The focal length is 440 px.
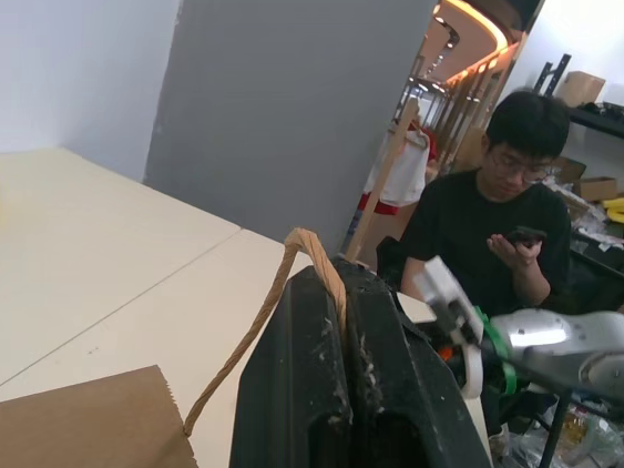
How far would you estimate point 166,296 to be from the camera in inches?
18.06

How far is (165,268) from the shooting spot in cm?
51.0

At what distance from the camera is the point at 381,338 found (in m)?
0.065

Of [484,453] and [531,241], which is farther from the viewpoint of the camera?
[531,241]

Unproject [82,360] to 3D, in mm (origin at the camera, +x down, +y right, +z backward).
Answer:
(100, -181, -335)

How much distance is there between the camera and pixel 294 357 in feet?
0.204

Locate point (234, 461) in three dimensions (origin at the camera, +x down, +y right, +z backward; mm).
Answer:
(32, -11, -59)

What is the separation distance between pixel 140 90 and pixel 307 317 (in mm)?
914

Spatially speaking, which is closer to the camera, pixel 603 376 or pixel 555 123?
pixel 603 376

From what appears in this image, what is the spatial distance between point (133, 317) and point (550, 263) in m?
0.906

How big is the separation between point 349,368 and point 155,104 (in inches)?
37.76

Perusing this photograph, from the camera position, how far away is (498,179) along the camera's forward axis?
37.06 inches

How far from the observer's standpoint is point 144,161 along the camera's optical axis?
0.953 meters

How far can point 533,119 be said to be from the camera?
2.911ft

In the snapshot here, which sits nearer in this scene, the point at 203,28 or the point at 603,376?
the point at 603,376

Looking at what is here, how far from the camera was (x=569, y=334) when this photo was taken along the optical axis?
1.079ft

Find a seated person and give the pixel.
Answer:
(493,221)
